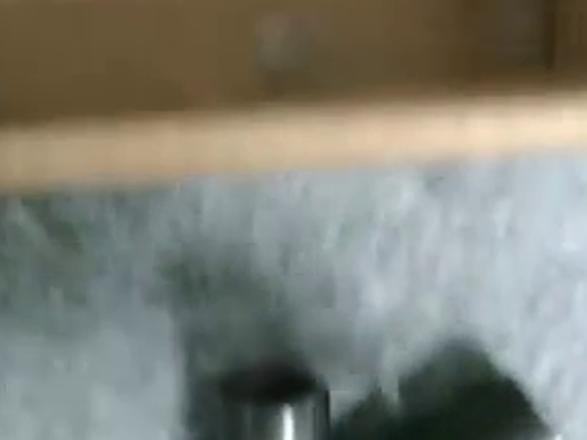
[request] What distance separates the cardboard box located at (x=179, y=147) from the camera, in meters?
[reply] 0.094 m.
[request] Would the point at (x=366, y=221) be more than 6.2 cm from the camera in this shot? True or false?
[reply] True.
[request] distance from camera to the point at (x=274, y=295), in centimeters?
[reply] 14.9 cm.
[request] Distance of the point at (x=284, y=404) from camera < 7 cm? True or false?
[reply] False.
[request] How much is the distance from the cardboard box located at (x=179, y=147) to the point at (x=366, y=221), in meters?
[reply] 0.059 m.
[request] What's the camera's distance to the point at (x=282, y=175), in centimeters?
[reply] 14.7 cm.
